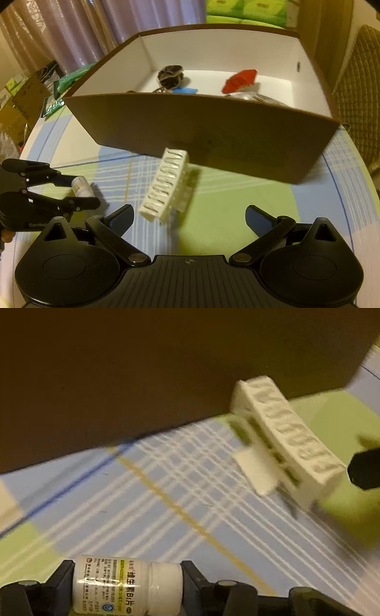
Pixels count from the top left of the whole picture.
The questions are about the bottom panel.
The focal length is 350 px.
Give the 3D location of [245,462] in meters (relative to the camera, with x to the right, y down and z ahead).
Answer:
(0.037, 0.000, 0.228)

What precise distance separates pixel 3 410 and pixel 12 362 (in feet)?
0.094

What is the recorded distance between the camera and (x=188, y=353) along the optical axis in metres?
0.179

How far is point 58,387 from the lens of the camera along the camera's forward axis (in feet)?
0.507

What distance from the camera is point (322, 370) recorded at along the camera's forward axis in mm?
264

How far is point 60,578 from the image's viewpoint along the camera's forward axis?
11.2cm

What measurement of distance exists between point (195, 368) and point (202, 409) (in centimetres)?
4.3

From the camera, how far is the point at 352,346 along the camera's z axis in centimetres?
25.6

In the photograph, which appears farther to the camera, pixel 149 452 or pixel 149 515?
pixel 149 452

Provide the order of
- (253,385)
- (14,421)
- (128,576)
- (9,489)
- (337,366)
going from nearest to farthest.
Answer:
(128,576) < (14,421) < (9,489) < (253,385) < (337,366)

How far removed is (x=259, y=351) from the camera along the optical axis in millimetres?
206

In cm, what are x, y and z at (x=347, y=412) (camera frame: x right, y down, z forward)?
(14.7, -4.7, 29.4)

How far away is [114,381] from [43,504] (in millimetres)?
80

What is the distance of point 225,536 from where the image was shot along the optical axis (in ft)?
0.642

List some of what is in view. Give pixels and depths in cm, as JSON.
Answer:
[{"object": "small white pill bottle", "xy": [117, 590], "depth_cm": 12.5}, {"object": "clip", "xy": [284, 440], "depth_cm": 19.3}]

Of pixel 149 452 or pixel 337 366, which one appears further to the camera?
pixel 337 366

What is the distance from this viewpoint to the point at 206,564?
18.3 cm

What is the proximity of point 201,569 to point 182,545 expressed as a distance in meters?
0.017
